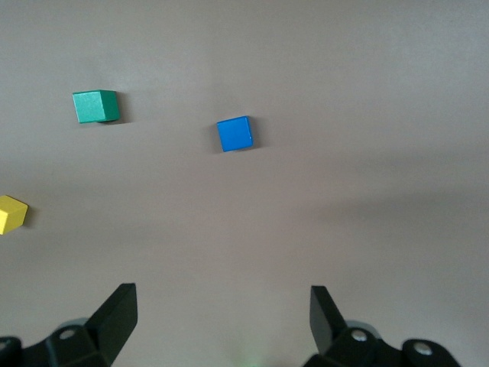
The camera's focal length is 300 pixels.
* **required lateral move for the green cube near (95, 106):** left
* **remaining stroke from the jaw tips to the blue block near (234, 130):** 33.2 cm
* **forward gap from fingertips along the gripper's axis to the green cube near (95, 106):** 34.0 cm
